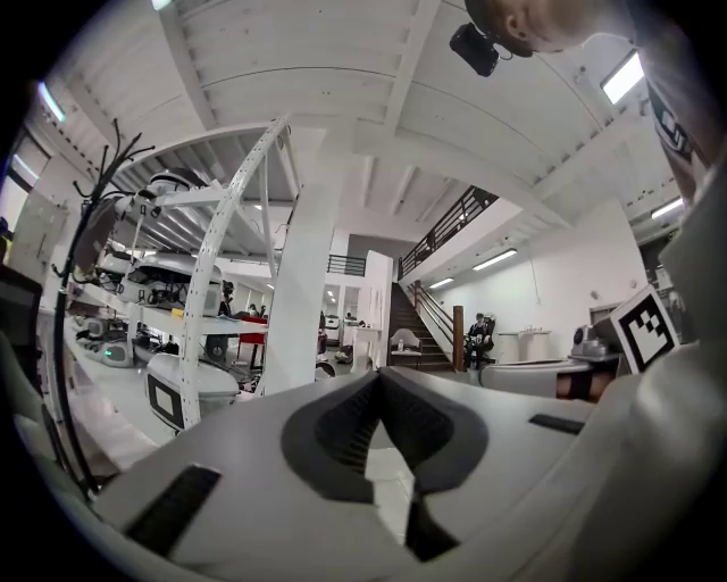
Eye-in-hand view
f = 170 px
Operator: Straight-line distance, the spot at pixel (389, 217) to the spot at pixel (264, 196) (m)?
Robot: ~6.79 m
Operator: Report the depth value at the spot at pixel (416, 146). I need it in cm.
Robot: I'd say 121 cm.
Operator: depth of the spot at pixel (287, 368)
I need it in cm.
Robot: That's 70 cm.
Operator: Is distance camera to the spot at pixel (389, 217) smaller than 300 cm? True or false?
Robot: False
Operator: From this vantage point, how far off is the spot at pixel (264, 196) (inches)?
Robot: It's about 23 in away.
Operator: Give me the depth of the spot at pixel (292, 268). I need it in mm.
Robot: Depth: 799 mm.
